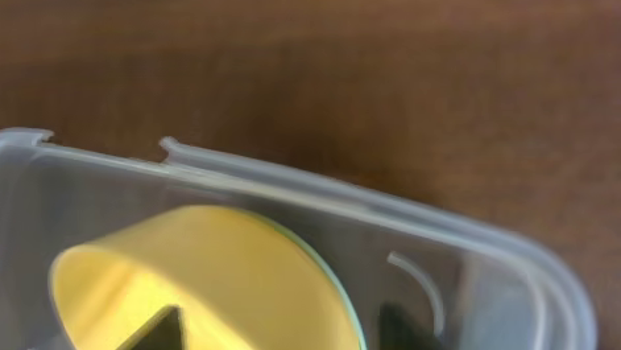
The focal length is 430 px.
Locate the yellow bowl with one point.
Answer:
[222, 279]

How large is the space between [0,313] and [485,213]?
0.940ft

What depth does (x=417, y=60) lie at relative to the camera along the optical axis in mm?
204

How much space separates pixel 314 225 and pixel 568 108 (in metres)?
0.119

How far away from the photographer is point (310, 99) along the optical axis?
8.47 inches

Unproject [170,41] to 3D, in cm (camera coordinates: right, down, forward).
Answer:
(-8.0, -7.6, 23.8)

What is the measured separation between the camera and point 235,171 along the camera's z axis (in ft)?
0.726

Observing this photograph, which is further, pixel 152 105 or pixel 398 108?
pixel 152 105

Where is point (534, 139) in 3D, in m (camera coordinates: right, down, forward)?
(0.095, -0.015, 0.190)

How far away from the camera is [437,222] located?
7.72 inches

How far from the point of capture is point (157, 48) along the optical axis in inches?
9.44

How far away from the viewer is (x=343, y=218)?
0.205 meters

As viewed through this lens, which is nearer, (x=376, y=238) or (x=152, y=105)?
(x=376, y=238)

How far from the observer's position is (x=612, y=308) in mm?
179

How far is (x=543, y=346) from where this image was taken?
0.183 meters

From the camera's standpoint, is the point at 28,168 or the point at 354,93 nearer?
the point at 354,93

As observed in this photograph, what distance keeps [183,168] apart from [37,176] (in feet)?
0.347

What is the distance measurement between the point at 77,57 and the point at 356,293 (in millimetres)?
217
